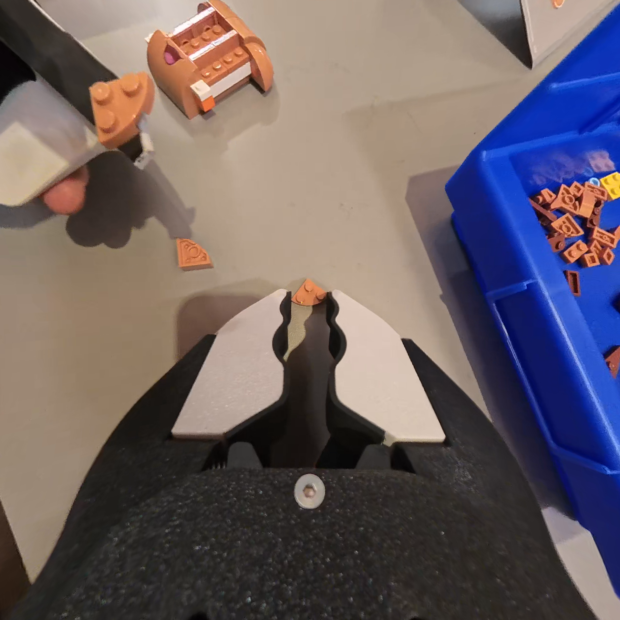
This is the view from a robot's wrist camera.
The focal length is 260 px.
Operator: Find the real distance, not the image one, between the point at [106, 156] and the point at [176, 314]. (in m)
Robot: The distance separating the point at [106, 156] and the point at [176, 314] is roughly 0.104m.
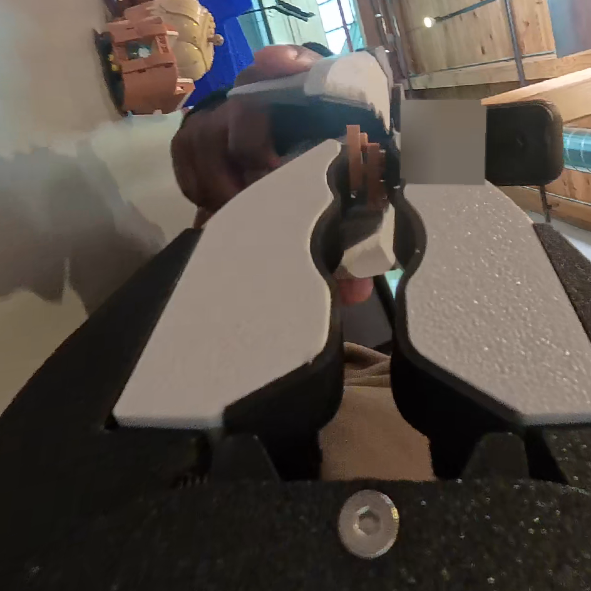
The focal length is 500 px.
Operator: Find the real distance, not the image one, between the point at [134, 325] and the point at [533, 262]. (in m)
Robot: The distance separating the point at [134, 325] and the point at [533, 262] is roughly 0.065m.
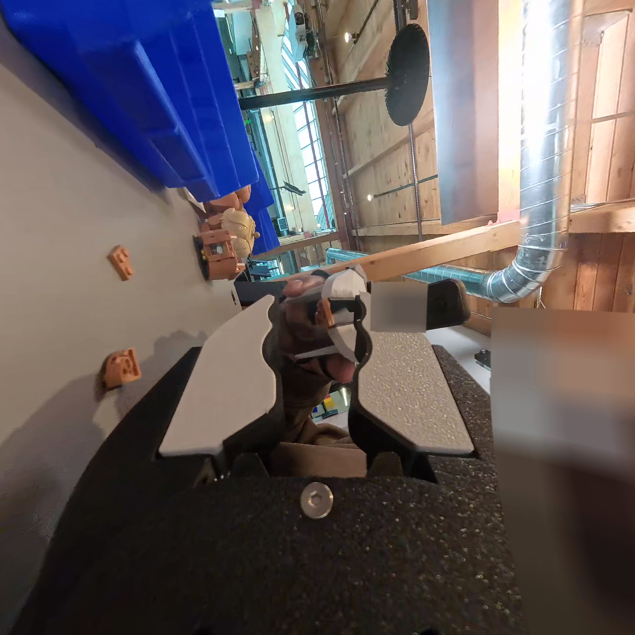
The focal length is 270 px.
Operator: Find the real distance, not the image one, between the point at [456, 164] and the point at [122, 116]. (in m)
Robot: The distance separating the point at [456, 164] and the point at [122, 116] is roughly 2.487m.
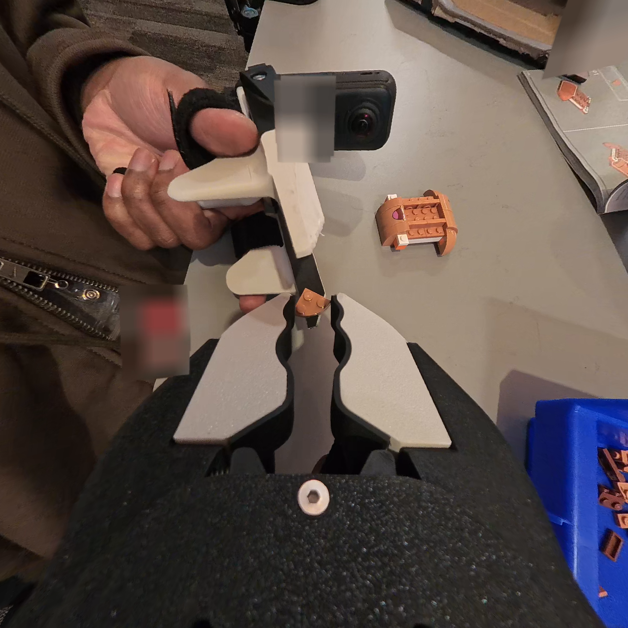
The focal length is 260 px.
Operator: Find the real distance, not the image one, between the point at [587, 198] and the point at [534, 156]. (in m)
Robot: The distance separating the point at [587, 198] and the point at [534, 156] is roughly 0.066m.
